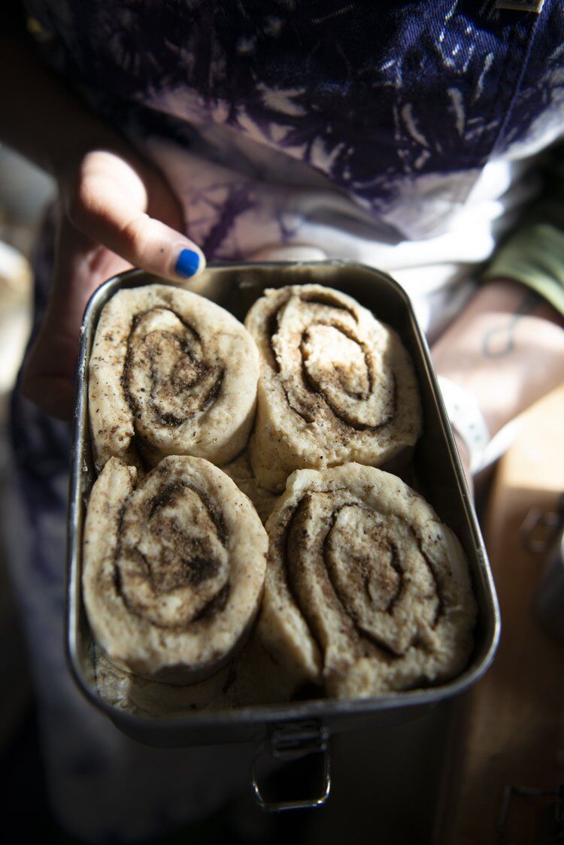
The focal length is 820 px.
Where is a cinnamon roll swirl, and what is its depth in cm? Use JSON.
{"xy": [362, 585], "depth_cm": 24.4}
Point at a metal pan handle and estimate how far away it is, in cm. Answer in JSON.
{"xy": [291, 750], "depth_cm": 22.4}
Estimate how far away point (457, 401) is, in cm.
32.5
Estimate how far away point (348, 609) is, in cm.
23.9
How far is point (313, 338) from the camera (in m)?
0.288
